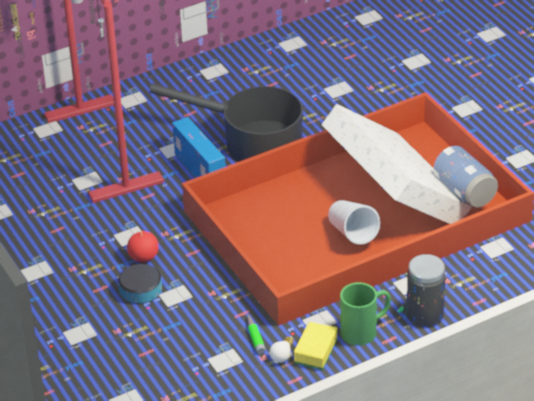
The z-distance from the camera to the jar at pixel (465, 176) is 3.6 m.
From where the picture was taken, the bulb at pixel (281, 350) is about 3.4 m away.
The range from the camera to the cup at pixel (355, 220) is 3.7 m.
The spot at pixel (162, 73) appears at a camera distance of 4.1 m.
